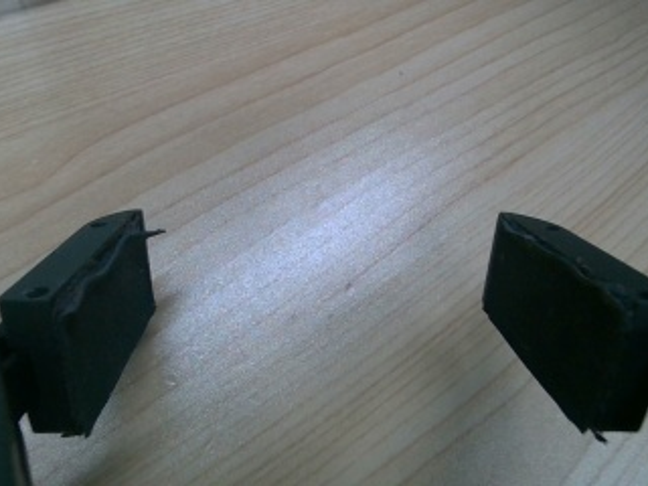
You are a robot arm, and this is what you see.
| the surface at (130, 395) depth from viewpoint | 3.8 in |
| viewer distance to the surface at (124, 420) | 3.7 in |
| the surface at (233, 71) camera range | 5.6 in |
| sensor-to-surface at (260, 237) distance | 4.7 in |
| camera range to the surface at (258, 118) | 5.4 in |
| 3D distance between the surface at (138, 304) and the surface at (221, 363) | 1.0 in |
